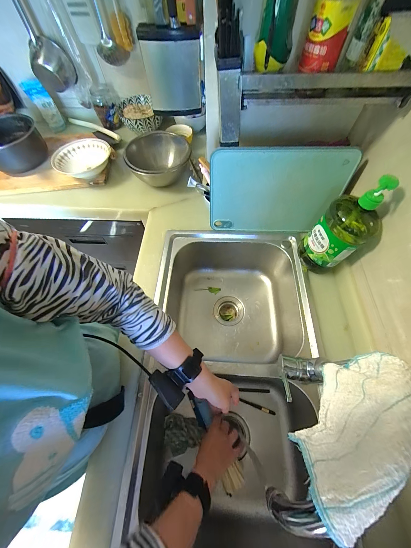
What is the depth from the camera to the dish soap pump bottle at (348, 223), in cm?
49.1
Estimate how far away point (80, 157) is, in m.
0.756
